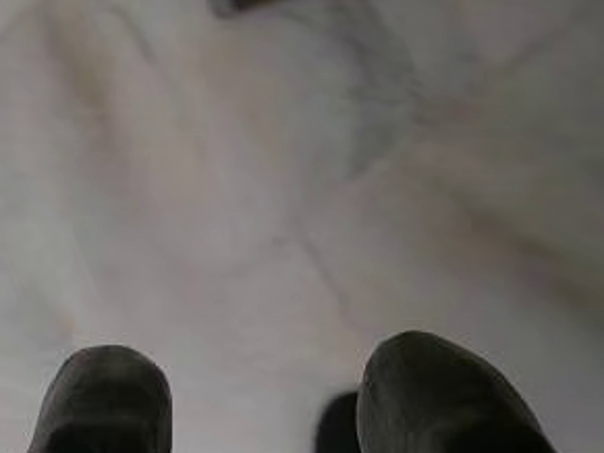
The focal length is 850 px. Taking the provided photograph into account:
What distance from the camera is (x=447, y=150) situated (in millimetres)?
692

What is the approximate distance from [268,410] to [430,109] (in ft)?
0.887

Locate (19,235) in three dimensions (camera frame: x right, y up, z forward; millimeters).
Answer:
(-234, -7, 683)

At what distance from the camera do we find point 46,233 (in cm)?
68.3

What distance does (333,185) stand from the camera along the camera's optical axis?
2.257ft

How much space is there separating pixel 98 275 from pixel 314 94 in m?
0.227

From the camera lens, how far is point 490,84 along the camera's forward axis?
701 millimetres

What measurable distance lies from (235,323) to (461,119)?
0.788ft

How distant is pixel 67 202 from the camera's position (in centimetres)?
68.6

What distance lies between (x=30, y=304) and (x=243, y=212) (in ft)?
0.628

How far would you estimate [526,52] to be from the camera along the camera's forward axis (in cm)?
70.8

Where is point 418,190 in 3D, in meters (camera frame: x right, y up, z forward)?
(0.090, 0.027, 0.688)

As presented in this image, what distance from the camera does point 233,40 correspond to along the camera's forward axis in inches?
27.69

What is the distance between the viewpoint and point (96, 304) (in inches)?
26.54

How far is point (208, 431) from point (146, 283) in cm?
12.9

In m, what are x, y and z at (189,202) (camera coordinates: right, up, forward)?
(-0.092, 0.019, 0.685)

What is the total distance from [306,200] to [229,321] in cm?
11.4

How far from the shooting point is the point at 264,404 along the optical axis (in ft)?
2.169
